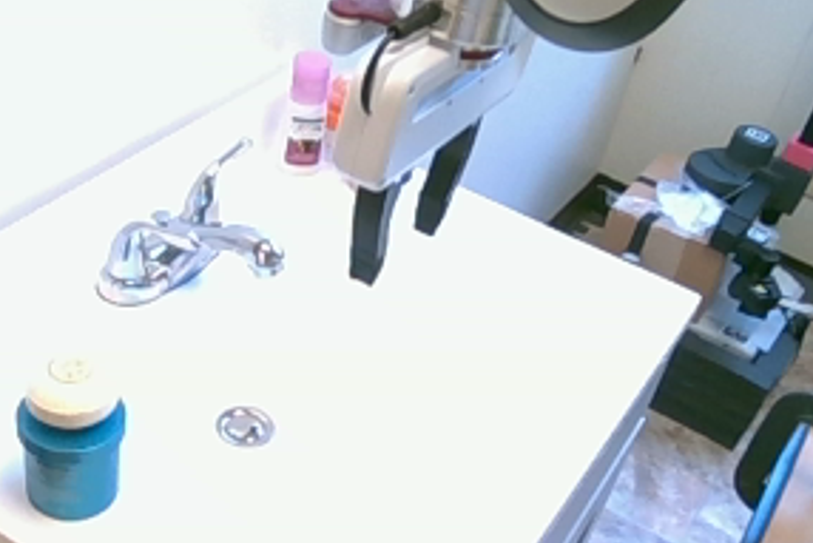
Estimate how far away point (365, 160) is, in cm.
65.5
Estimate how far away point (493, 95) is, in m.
0.76
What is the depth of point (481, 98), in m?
0.74
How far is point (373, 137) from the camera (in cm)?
64.5
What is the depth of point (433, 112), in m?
0.68
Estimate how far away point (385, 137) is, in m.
0.64
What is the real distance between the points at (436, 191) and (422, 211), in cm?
2.1
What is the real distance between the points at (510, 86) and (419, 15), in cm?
16.0
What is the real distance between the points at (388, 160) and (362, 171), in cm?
1.6
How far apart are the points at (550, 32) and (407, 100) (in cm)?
10.8
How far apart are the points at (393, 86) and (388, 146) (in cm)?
3.5
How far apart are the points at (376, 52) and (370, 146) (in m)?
0.06
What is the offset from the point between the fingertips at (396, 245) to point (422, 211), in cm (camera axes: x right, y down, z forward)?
2.0, -2.8, 2.2
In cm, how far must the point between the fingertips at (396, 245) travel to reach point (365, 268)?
4.9
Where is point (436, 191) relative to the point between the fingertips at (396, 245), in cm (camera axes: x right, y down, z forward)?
2.9, -4.0, 0.7
